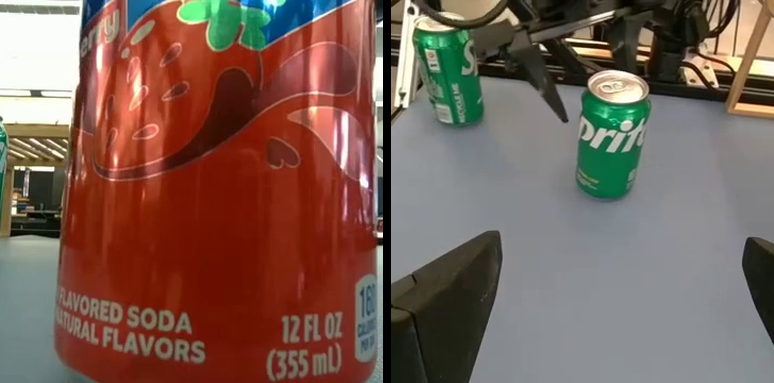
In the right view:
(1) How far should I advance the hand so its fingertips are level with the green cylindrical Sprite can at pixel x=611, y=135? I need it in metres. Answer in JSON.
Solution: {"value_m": 0.218}
